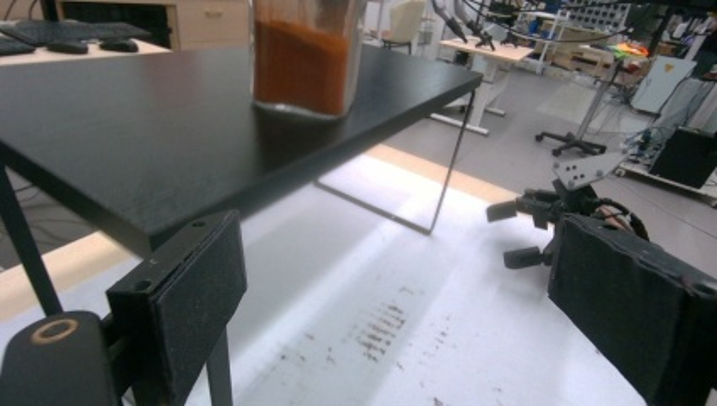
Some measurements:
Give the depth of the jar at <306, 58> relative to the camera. approximately 7.7in
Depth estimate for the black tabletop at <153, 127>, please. approximately 6.8in
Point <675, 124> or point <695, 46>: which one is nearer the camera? point <675, 124>
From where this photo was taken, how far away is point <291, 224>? approximately 19.1in
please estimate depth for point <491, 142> approximately 107.3in
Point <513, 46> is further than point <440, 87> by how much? approximately 102.7in
